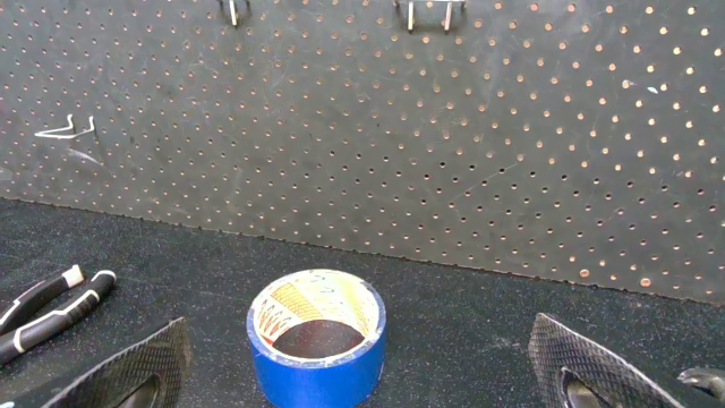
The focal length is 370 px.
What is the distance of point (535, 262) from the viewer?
34.8 cm

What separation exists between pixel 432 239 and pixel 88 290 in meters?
0.31

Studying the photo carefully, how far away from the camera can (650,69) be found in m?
0.27

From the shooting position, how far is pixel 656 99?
10.84 inches

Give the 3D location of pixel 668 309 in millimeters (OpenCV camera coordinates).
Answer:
(269, 89, 321)

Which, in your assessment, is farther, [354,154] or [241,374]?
[354,154]

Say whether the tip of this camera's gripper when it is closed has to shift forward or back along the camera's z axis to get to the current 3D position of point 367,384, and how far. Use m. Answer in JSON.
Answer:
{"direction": "forward", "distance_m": 0.145}

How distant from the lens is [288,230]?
398 mm

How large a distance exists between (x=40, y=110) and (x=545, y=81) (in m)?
0.51

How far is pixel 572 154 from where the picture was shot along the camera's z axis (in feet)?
1.00

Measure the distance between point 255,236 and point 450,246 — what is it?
0.21 metres

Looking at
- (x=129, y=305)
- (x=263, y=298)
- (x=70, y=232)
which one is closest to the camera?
(x=263, y=298)

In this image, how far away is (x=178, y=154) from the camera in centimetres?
39.1

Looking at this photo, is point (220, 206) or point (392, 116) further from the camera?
point (220, 206)

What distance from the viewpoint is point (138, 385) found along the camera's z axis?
0.246 ft

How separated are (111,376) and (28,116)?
49.4 cm

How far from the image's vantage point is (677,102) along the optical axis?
27.3cm

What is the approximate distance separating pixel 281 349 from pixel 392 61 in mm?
246

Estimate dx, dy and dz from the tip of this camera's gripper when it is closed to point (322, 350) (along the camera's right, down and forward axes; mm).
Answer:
(-29, 78, 182)

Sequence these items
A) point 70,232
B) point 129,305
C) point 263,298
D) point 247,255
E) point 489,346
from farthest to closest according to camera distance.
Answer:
1. point 70,232
2. point 247,255
3. point 129,305
4. point 489,346
5. point 263,298

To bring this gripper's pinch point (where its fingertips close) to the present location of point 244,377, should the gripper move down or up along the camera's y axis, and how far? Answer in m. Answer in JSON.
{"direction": "down", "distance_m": 0.090}

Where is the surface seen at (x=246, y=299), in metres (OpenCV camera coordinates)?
(-0.101, 0.081, 0.327)

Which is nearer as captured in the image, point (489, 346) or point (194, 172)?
point (489, 346)

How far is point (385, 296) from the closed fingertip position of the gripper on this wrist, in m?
0.24

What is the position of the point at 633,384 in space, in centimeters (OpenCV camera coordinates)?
(4.9, 3.2, 6.6)

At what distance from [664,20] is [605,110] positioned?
0.07 meters

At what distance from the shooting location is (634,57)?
0.27 m
